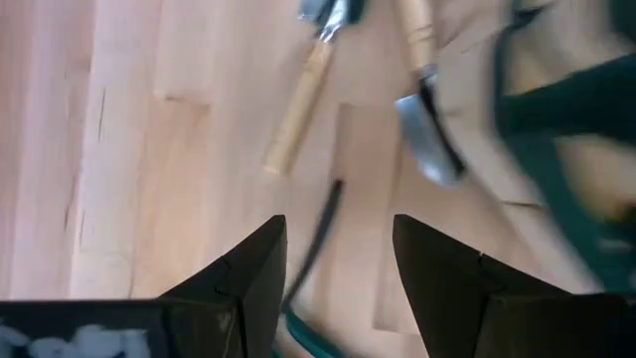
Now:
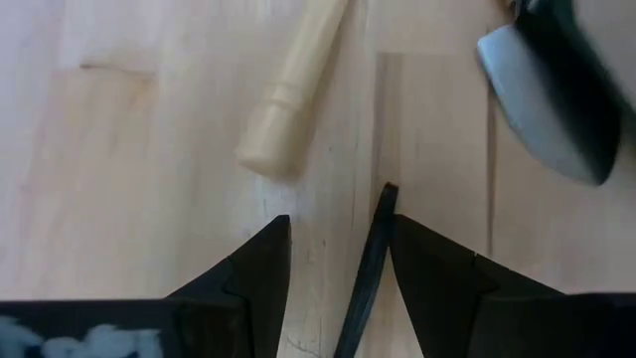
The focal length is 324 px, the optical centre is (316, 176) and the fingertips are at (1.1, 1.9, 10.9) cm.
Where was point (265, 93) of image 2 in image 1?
[274, 128]
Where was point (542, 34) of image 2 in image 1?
[429, 104]
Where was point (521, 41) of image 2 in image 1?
[418, 105]
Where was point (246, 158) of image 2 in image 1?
[266, 166]
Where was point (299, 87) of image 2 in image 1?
[293, 126]
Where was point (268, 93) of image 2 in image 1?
[278, 125]
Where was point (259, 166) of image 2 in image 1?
[273, 170]
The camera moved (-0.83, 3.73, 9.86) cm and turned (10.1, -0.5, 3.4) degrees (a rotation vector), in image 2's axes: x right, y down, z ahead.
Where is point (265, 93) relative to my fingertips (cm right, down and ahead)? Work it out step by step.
Match in image 1: (274, 128)
Lens distortion: small
Without the rotation = (274, 128) rotated by (-10.1, 0.5, -3.4) degrees = (276, 188)
Disparity in y = 188 - 93 = 95 px
Pixels from centre = 188 - 176 = 12 px
Depth = (focal length * move down - pixels from centre * move ahead) / disparity = (324 * 3.73 - 12 * 9.86) / 95 = (1208.52 - 118.32) / 95 = 1090.2 / 95 = 11.5 cm
Right of the camera = (x - centre x) * depth / focal length = (265 - 316) * 11.5 / 324 = -1.8 cm
Down from the camera = (y - centre y) * depth / focal length = (93 - 176) * 11.5 / 324 = -2.9 cm
From the fingertips = (right, down, depth) - fingertips = (-1.8, -2.9, 11.5) - (1.1, 1.9, 10.9) = (-2.9, -4.8, 0.6) cm
Between the fingers? no
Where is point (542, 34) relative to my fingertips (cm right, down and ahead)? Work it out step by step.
Match in image 1: (429, 104)
Lens distortion: small
Without the rotation = (429, 104) rotated by (-10.1, 0.5, -3.4) degrees = (427, 156)
Disparity in y = 156 - 34 = 122 px
Pixels from centre = 156 - 176 = -20 px
Depth = (focal length * move down - pixels from centre * move ahead) / disparity = (324 * 3.73 - (-20) * 9.86) / 122 = (1208.52 - (-197.2)) / 122 = 1405.72 / 122 = 11.5 cm
Right of the camera ~ 8.1 cm
Down from the camera ~ -5.2 cm
From the fingertips = (right, down, depth) - fingertips = (8.1, -5.2, 11.5) - (1.1, 1.9, 10.9) = (7.0, -7.1, 0.6) cm
Between the fingers? no
